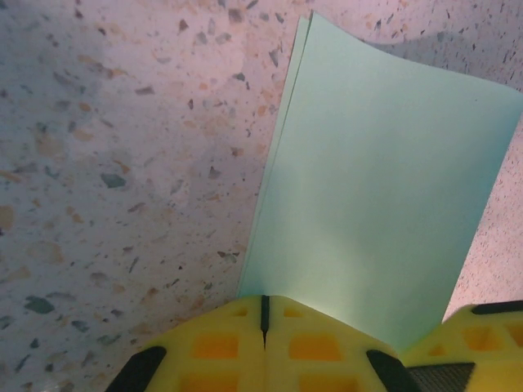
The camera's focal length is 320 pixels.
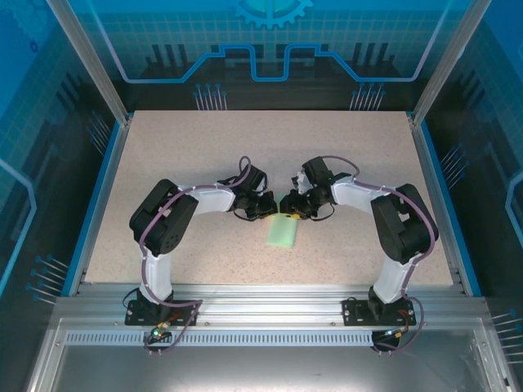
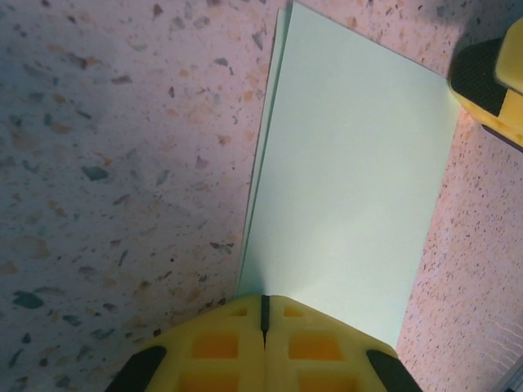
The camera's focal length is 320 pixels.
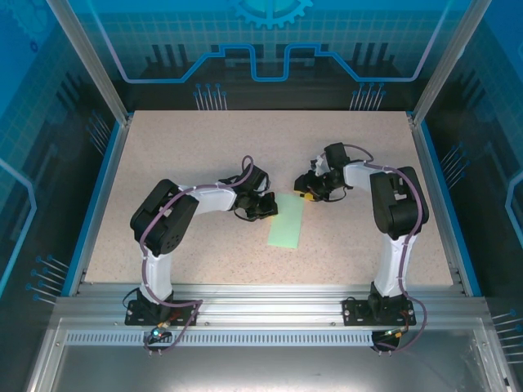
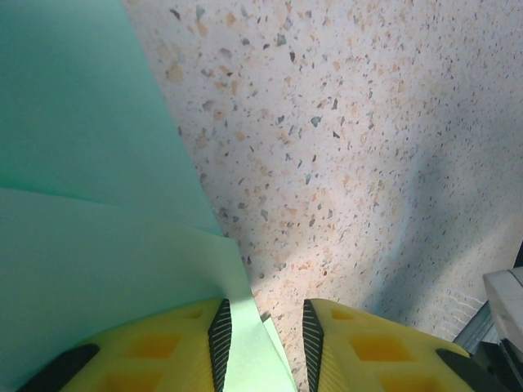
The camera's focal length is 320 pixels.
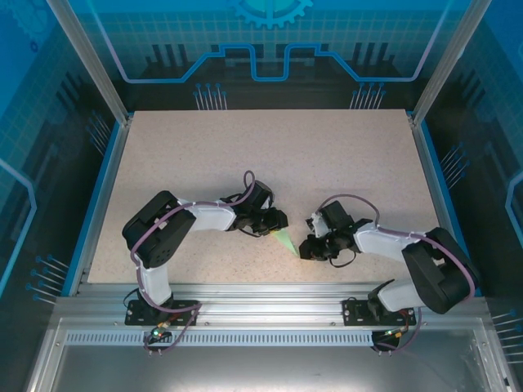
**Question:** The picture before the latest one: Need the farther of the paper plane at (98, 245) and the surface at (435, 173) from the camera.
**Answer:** The surface at (435, 173)

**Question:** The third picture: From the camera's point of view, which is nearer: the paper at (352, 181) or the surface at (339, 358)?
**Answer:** The surface at (339, 358)

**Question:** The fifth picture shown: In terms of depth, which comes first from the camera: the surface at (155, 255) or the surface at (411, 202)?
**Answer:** The surface at (155, 255)

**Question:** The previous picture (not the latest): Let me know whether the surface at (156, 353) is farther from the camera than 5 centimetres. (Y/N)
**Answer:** Y

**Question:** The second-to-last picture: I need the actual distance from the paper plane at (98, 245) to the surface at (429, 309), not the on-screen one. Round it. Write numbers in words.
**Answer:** Twenty-five centimetres

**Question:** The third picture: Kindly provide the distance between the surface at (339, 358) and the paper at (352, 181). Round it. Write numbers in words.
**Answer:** Six centimetres

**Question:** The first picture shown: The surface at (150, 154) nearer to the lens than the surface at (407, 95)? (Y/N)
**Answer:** Y

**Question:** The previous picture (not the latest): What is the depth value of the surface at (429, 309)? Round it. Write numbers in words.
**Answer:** Twenty-four centimetres

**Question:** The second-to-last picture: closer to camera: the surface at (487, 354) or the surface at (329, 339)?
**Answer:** The surface at (329, 339)

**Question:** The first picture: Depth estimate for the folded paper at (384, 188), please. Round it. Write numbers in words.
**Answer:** Eleven centimetres

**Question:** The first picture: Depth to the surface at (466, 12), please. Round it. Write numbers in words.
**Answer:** Twelve centimetres

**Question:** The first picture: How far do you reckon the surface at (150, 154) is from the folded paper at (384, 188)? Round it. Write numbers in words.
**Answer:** Eight centimetres

